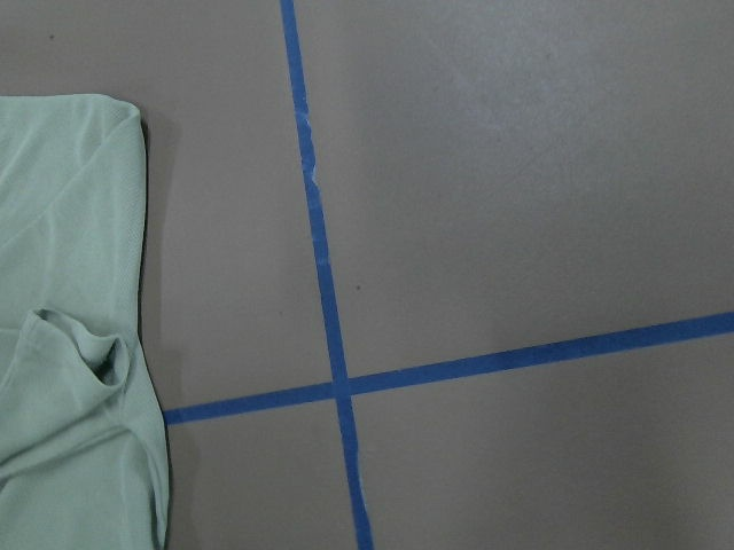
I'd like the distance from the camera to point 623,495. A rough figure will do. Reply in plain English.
I'd say 26 centimetres.
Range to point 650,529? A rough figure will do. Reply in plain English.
Estimated at 26 centimetres.
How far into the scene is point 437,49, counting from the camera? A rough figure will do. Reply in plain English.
I'd say 33 centimetres.
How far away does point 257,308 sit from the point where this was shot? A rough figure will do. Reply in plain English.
Maybe 34 centimetres.
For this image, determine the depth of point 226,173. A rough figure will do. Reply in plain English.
Depth: 37 centimetres.
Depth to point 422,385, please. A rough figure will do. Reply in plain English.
That's 30 centimetres.
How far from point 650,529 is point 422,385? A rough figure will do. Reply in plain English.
About 13 centimetres apart.
